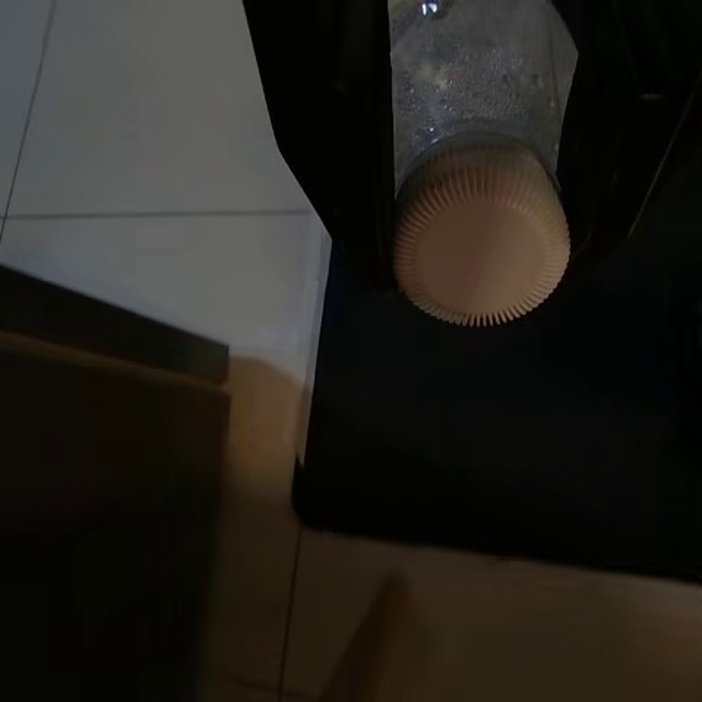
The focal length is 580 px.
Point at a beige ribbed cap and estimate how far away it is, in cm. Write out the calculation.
Pixel: (483, 234)
Edge pixels: (482, 145), (482, 325)
Size in pixels = 325 − 145 = 180 px
Actual size ≈ 2.7 cm
Distance from the camera = focal length × actual size ÷ size in pixels = 580 × 2.7 ÷ 180 = 8.7 cm
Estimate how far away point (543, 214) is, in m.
0.08
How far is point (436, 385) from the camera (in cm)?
60.6
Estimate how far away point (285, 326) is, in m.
0.64
